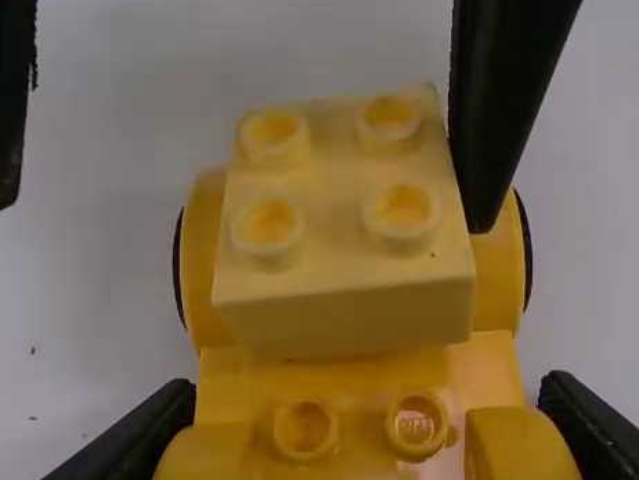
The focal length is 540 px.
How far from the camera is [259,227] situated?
70 millimetres

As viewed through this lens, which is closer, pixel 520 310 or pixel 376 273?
pixel 376 273

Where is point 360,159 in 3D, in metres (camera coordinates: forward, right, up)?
(0.075, 0.006, 0.011)

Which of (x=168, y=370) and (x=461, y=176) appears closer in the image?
(x=461, y=176)

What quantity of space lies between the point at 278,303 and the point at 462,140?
0.031 m

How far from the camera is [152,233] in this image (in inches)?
4.93

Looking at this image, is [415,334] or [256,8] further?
[256,8]

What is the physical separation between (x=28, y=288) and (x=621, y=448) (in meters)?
0.115

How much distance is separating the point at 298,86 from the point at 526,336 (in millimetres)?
86

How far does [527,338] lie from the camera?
0.350ft

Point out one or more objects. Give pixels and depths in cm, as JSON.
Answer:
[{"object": "paler yellow block", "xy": [343, 215], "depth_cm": 7.0}]

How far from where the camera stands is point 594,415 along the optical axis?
0.234ft

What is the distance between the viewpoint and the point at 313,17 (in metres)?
0.158

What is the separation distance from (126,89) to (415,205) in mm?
109

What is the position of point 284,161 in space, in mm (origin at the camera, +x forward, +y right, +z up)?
(75, -5, 11)

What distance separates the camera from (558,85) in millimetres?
139

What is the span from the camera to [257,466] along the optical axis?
0.262 ft

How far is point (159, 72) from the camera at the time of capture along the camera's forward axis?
15.1 centimetres
